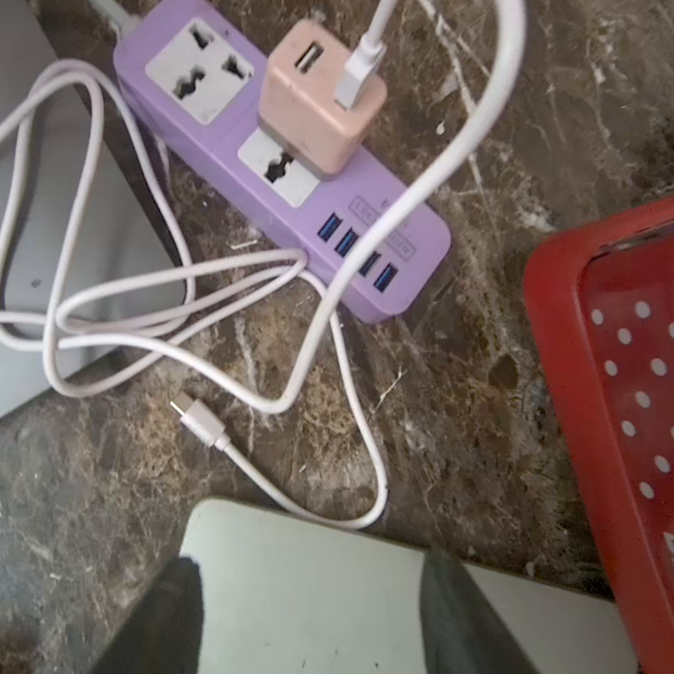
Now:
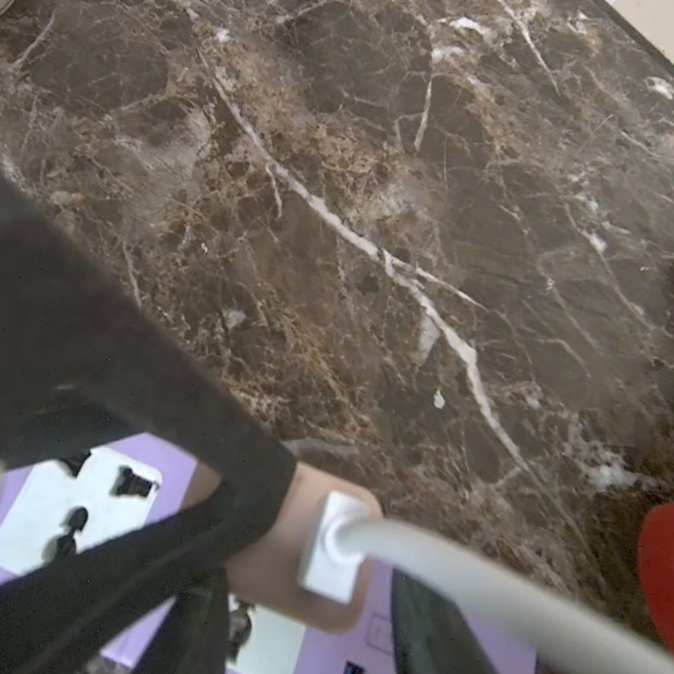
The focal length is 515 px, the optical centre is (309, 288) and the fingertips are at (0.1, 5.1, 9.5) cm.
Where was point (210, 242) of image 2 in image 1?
out of view
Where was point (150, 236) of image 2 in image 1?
out of view
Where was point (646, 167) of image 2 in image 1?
[664, 38]
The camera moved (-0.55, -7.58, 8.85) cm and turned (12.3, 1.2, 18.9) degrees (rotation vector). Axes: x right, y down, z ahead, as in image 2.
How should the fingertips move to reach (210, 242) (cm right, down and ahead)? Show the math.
Same point in image 1: out of view, so can't triangulate
Depth ≈ 20.8 cm
Right of the camera ≈ -4.0 cm
Down from the camera ≈ -1.7 cm
Offset = (right, down, depth) − fingertips = (-4.0, -1.7, 20.8) − (0.1, 5.1, 9.5) = (-4.1, -6.8, 11.3) cm
Between the fingers? no
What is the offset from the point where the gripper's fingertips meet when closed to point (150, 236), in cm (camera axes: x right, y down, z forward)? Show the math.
Same point in image 1: out of view, so can't triangulate
Depth ≈ 20.6 cm
Right of the camera = (x − centre x) × depth / focal length = (150 − 309) × 20.6 / 515 = -6.4 cm
Down from the camera = (y − centre y) × depth / focal length = (236 − 288) × 20.6 / 515 = -2.1 cm
Offset = (right, down, depth) − fingertips = (-6.4, -2.1, 20.6) − (0.1, 5.1, 9.5) = (-6.5, -7.2, 11.1) cm
Between the fingers? no
